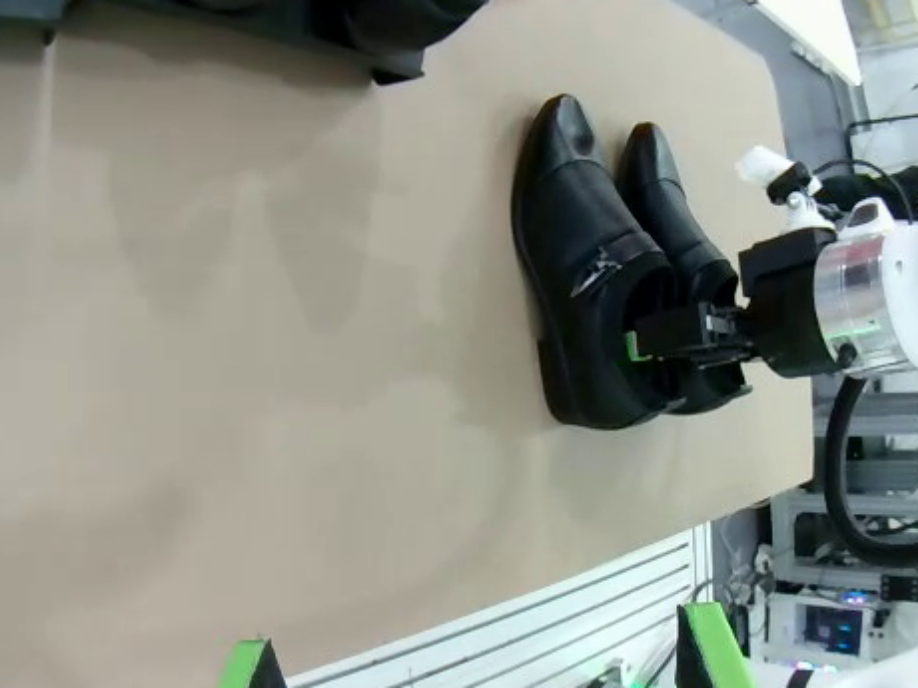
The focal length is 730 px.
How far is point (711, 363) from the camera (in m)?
0.536
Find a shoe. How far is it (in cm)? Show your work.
Location: (597, 274)
Edge pixels: (527, 274), (658, 248)
Apparent span = sqrt((658 - 527)**2 + (274 - 248)**2) = 134 px
Real span ~ 10.2 cm
Distance from the camera = focal length * real span / apparent span = 730 * 10.2 / 134 = 55.6 cm
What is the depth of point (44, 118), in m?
0.320
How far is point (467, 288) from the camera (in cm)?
52.1
